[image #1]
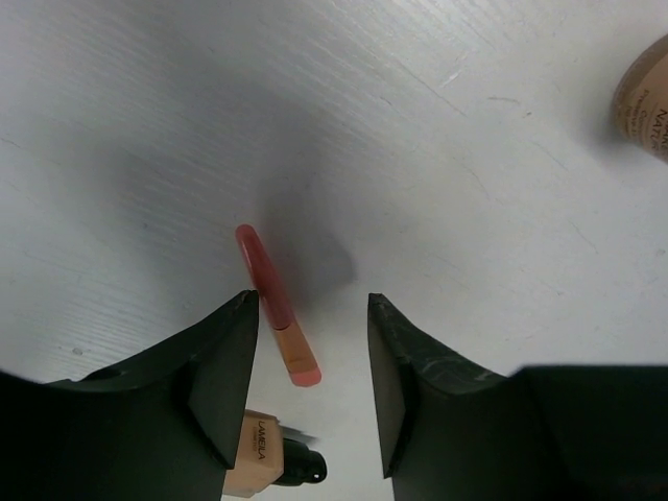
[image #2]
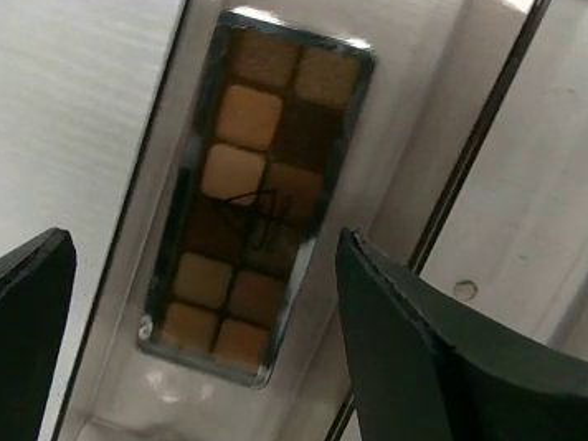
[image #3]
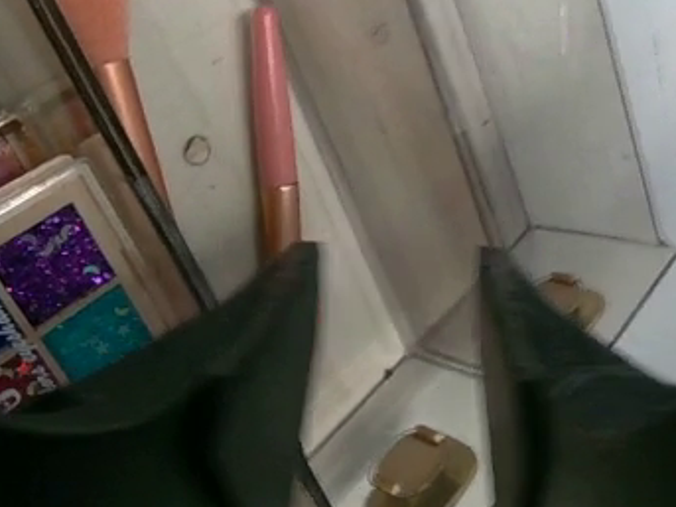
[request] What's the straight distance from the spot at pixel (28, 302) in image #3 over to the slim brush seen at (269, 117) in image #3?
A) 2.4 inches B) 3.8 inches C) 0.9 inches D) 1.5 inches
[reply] B)
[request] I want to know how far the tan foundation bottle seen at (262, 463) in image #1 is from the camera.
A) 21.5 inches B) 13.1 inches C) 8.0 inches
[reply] C)
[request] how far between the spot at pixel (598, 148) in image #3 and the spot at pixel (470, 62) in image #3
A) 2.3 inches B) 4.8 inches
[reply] A)
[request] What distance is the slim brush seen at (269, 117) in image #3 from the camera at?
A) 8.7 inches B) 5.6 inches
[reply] A)
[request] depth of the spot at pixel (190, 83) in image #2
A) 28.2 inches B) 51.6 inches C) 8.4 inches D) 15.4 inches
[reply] C)
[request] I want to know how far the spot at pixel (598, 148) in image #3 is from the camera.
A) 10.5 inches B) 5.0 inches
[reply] A)
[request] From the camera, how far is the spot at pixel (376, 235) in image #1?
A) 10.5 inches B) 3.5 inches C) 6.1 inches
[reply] C)
